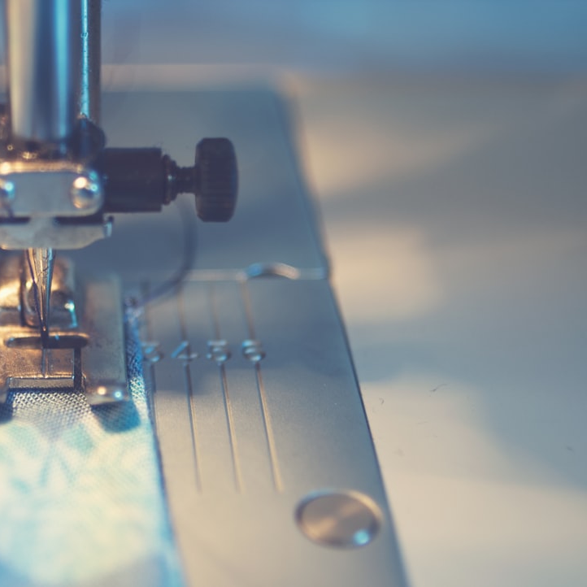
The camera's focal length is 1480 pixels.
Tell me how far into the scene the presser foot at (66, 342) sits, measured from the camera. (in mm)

201 millimetres

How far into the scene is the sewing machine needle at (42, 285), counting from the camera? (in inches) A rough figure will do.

8 inches

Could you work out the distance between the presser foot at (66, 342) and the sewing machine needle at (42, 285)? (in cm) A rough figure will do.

1 centimetre

